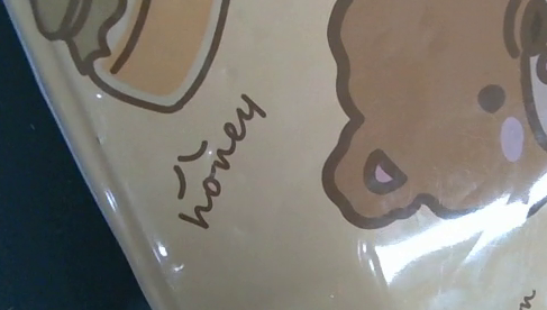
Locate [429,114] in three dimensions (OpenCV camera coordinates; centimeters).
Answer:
(3.0, -0.8, 9.3)

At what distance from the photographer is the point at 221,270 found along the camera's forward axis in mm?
91

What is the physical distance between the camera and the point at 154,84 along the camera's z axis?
0.08 metres

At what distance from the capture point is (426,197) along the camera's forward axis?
0.10 meters

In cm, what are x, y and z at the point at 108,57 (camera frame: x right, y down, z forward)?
(-2.6, -1.5, 8.1)

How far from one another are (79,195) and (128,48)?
0.03 meters

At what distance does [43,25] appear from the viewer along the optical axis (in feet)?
0.26

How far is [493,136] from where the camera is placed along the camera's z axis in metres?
0.10

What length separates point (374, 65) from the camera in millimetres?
89

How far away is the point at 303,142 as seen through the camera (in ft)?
0.29

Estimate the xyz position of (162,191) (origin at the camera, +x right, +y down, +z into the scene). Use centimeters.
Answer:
(-1.9, 0.6, 8.6)

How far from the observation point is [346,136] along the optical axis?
0.09 metres

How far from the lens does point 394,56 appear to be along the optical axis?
89 millimetres

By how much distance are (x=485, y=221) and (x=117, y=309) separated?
0.260ft

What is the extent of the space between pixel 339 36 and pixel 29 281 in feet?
0.24

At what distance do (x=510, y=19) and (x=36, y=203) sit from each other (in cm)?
9.5

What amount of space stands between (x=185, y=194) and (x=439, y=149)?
49mm

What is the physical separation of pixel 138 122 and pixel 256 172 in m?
0.02
